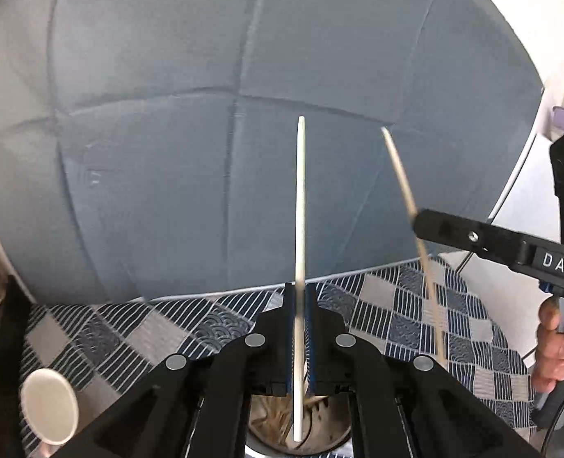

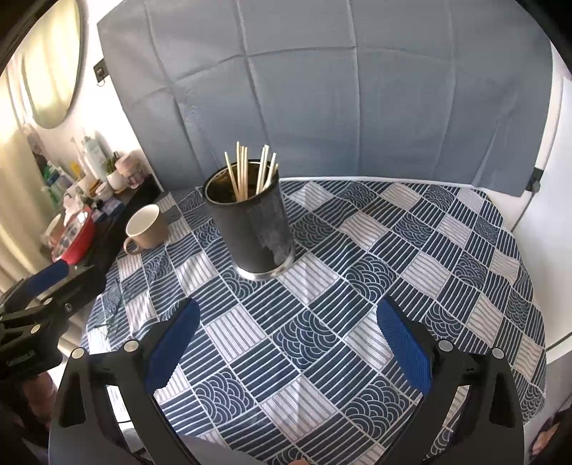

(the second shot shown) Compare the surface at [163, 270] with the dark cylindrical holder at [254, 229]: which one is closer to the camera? dark cylindrical holder at [254, 229]
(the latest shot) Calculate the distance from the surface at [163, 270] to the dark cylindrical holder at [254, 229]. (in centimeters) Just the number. 26.4
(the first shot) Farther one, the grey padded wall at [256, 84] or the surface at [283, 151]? surface at [283, 151]
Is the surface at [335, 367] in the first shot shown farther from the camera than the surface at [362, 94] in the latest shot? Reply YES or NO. NO
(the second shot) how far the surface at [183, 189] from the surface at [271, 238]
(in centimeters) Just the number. 44.0
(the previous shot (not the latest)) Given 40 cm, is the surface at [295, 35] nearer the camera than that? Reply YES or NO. YES
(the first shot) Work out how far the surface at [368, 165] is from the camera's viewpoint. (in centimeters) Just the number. 33.0
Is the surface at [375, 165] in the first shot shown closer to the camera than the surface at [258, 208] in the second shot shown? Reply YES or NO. NO
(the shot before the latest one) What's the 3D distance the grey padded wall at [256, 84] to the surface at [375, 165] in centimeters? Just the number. 20.3
